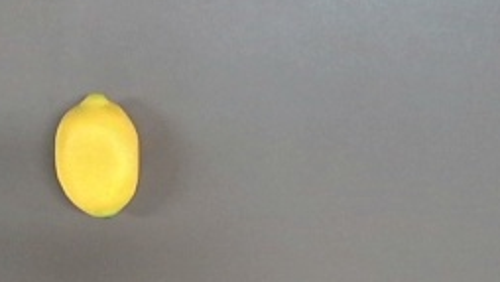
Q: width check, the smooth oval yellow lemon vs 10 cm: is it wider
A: Nope
